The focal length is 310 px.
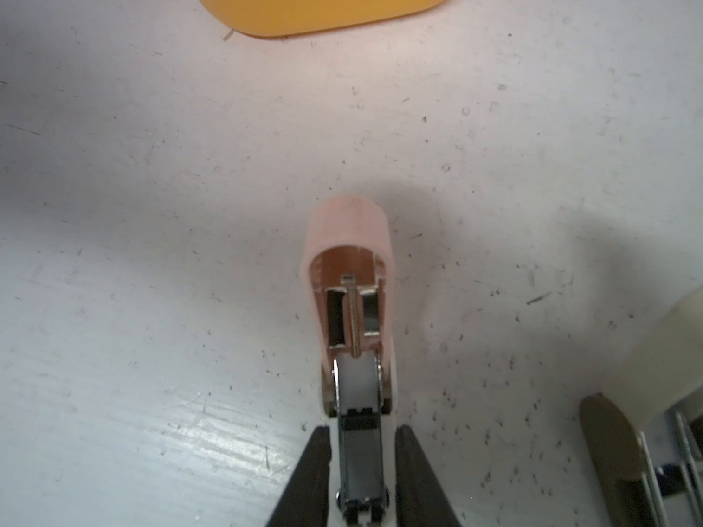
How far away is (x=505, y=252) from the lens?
0.443 ft

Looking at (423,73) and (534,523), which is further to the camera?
(423,73)

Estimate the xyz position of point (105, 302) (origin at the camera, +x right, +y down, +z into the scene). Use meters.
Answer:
(-0.106, 0.016, 0.139)

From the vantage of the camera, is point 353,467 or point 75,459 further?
point 75,459

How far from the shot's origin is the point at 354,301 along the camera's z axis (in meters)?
0.086

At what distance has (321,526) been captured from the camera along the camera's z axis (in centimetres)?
7.6

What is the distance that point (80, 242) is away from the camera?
144 mm

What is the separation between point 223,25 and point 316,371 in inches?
6.52

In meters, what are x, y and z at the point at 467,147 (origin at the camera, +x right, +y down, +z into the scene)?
(0.055, -0.051, 0.144)

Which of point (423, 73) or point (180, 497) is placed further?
point (423, 73)

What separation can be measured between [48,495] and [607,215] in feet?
0.840

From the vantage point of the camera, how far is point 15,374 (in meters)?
0.136

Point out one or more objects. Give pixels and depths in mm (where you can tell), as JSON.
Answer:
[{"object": "pink stapler", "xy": [348, 220]}, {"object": "cream stapler", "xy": [699, 336], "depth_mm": 72}]

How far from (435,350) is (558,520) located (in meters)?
0.075

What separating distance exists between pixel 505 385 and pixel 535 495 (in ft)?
0.128

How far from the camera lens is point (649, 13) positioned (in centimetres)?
15.2

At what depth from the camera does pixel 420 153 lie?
144 millimetres

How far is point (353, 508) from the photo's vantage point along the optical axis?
0.341 ft
